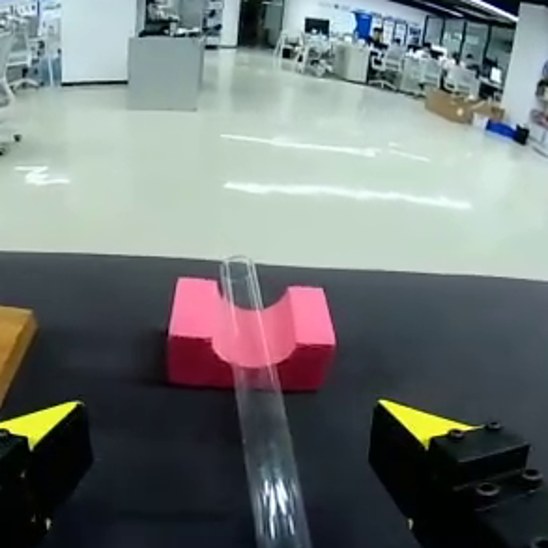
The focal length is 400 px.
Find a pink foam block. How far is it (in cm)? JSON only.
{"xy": [204, 348], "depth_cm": 18.2}
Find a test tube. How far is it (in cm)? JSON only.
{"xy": [275, 496], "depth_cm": 14.3}
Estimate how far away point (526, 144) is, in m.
4.579
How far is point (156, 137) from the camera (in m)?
2.889
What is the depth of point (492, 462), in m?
0.063
